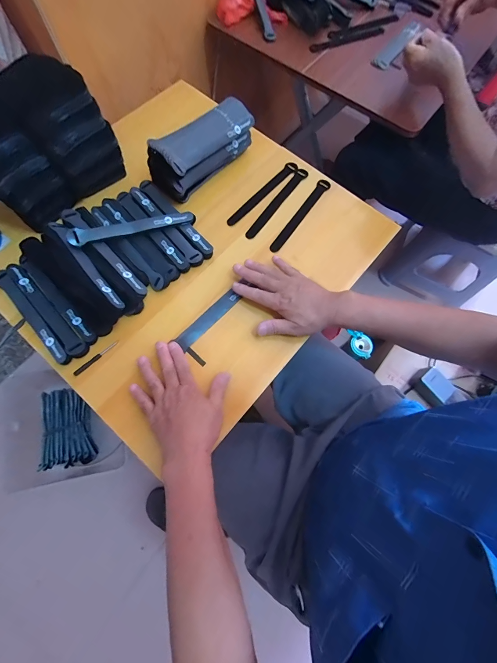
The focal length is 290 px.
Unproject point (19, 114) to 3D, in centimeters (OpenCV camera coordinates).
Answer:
(-31.8, -30.1, 39.6)

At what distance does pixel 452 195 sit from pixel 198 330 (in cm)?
68.3

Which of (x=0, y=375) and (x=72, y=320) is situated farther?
(x=0, y=375)

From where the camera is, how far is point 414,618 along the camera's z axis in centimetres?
19.9

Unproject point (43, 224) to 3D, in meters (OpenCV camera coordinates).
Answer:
(-0.355, -0.185, 0.494)

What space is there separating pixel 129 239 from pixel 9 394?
648 millimetres

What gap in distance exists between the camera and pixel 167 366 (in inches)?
16.93

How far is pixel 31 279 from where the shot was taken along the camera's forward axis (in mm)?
465

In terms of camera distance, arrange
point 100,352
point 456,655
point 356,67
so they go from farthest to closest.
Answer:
1. point 356,67
2. point 100,352
3. point 456,655

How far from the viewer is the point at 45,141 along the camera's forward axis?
42.2cm

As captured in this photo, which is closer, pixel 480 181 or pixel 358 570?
pixel 358 570

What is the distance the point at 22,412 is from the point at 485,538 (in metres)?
1.001

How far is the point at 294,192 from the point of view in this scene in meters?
0.562

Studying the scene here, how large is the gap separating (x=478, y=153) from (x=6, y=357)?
54.63 inches

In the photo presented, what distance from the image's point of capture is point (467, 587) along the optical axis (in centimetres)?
18.7

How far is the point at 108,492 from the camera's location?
838mm

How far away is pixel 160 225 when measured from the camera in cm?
48.9

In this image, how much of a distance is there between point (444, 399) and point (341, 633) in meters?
0.594

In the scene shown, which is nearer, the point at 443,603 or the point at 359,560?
the point at 443,603

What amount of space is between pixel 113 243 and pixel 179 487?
1.260ft

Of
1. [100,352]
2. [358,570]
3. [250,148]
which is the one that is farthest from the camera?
[250,148]

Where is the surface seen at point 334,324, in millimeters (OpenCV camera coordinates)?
(128, -10, 423)

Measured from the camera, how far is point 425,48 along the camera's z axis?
528 mm
